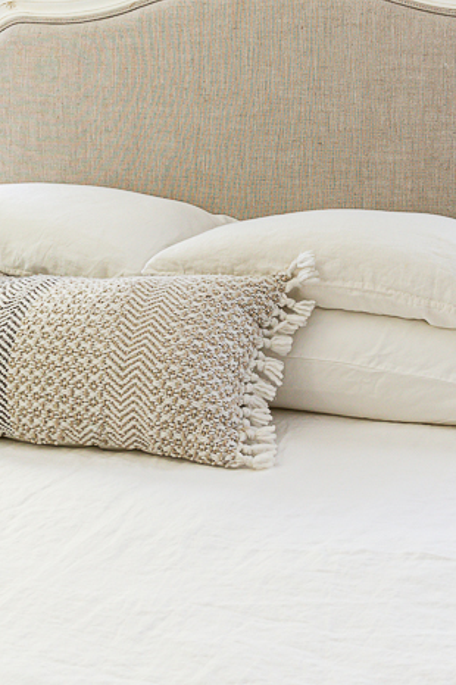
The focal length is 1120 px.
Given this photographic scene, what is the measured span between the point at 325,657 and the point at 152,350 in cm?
66

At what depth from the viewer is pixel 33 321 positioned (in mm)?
1640

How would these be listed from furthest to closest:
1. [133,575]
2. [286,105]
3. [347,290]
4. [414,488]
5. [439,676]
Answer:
[286,105] > [347,290] > [414,488] > [133,575] > [439,676]

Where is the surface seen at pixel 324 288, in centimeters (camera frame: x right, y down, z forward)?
(15, -8, 173)

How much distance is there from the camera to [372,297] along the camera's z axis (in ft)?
5.61

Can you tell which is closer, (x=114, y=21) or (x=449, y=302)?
(x=449, y=302)

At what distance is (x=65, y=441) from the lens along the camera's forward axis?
159 cm

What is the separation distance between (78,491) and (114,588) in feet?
1.01

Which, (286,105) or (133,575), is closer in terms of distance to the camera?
(133,575)

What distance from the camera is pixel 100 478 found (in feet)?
4.81

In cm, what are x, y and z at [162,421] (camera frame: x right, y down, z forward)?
(-9, 10, 153)

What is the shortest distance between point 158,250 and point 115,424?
1.57 feet

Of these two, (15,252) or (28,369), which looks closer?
(28,369)

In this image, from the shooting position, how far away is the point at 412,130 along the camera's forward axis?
2115 millimetres

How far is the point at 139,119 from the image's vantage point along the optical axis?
2.29 m

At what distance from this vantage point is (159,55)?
226 centimetres

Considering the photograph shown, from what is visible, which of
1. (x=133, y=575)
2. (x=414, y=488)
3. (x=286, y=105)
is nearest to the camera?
(x=133, y=575)

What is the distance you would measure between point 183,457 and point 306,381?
28 centimetres

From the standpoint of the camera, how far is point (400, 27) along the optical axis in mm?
2110

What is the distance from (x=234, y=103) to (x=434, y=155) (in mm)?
418

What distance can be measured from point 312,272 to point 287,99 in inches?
23.7

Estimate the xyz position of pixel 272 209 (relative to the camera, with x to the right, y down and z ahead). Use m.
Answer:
(0.09, -0.27, 2.22)

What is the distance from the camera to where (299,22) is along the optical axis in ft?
7.10
